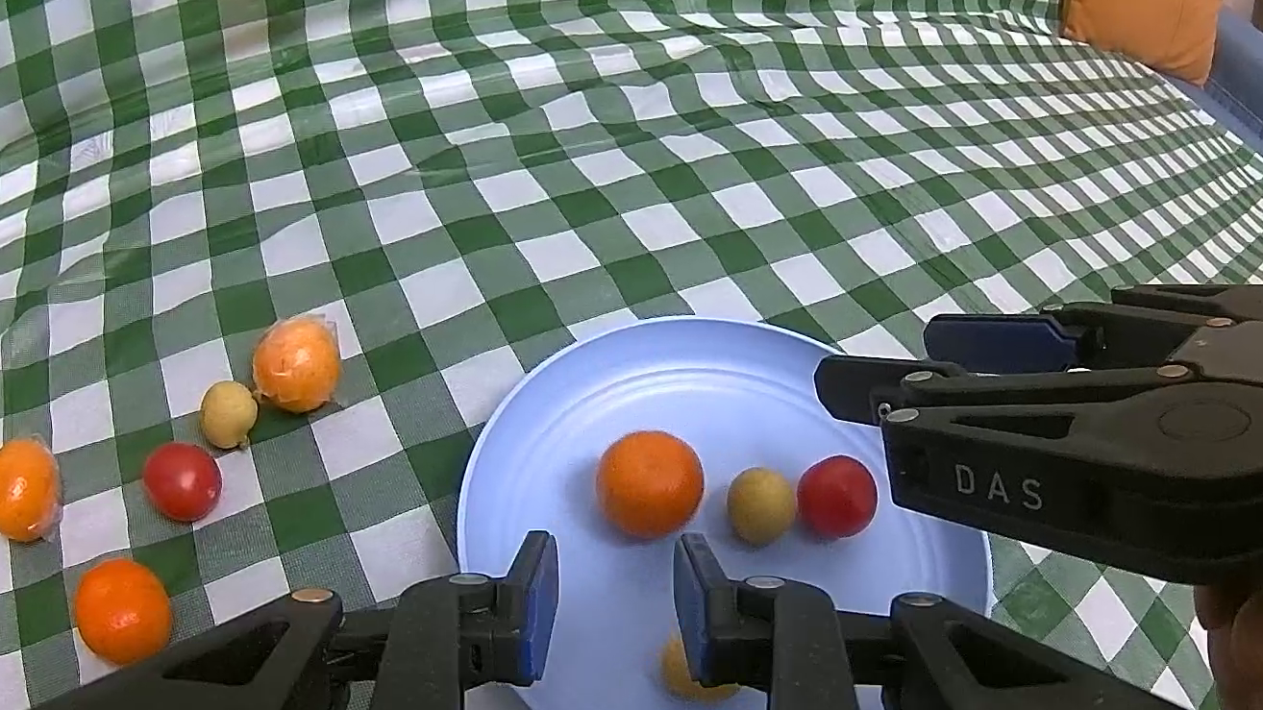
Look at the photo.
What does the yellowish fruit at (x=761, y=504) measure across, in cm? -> 2.7 centimetres.
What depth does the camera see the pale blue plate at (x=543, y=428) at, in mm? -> 280 millimetres.
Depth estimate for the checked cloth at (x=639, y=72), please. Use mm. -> 479 millimetres.
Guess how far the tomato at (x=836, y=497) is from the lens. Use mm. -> 262 millimetres.
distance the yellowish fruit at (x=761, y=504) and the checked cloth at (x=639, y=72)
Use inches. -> 13.6 inches.
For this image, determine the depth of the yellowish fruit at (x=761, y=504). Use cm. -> 25.9 centimetres.
